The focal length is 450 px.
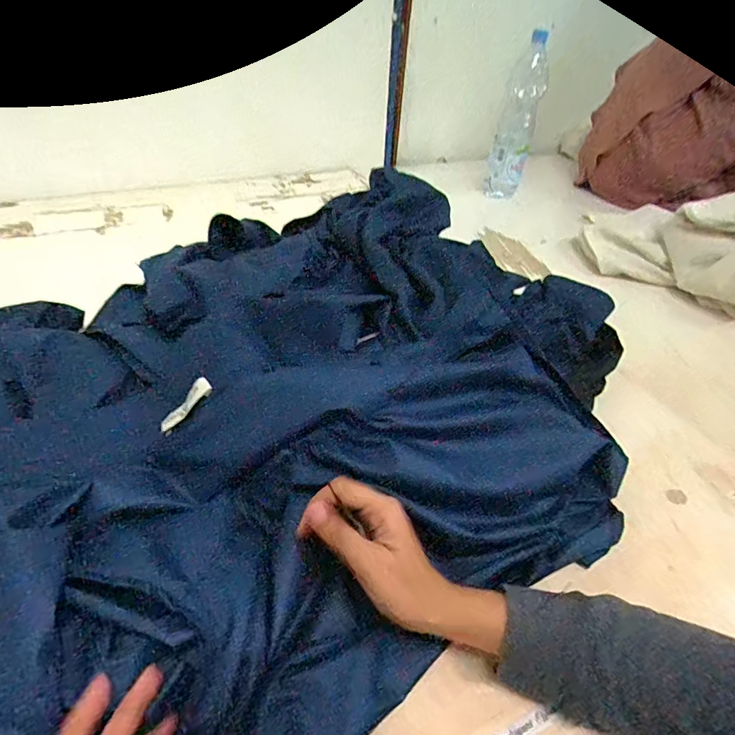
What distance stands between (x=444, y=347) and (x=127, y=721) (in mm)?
374

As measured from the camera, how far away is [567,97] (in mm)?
1028

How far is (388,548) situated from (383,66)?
1161mm

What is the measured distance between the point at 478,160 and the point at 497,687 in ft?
3.803

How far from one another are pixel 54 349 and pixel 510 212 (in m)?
1.007

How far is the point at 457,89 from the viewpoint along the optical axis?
116.2 centimetres

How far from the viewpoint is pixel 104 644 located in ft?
0.925

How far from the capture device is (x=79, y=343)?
50.5 centimetres

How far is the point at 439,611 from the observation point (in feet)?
1.034

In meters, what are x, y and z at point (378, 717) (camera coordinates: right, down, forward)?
(0.007, 0.236, 0.304)

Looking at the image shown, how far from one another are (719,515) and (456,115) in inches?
43.57

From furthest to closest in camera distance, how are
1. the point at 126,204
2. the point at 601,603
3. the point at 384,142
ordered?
1. the point at 384,142
2. the point at 126,204
3. the point at 601,603

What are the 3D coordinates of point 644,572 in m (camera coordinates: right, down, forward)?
(0.248, 0.184, 0.405)

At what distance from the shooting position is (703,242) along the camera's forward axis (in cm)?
76.3

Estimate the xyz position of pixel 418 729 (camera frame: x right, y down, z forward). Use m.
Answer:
(0.034, 0.246, 0.307)

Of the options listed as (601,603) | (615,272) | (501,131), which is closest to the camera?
(601,603)

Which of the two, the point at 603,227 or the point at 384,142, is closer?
the point at 603,227

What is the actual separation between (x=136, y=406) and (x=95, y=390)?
0.057 meters

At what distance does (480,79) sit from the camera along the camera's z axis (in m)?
1.088

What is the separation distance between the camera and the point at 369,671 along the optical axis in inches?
12.61

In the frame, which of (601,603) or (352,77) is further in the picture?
(352,77)

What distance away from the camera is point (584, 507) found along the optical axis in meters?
0.412

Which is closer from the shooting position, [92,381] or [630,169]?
[92,381]
